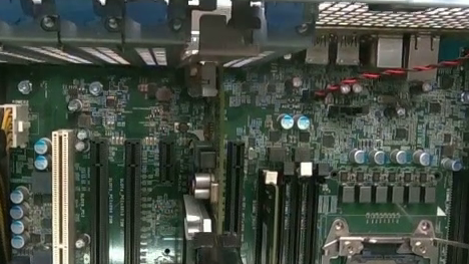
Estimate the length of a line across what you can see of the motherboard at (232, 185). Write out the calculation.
Physical size ≈ 27.5 cm
Opposite edges: (11, 181), (453, 190)
Size in the image = √((453 - 11)² + (190 - 181)²) = 442 px
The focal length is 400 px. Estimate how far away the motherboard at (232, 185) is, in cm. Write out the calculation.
Depth = focal length · physical size / size in the image = 400 · 27.5 / 442 = 24.9 cm
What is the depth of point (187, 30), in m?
0.127
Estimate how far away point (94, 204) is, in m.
0.238
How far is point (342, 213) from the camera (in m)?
0.246
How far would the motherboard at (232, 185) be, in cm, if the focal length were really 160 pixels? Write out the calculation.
Depth = focal length · physical size / size in the image = 160 · 27.5 / 442 = 10.0 cm
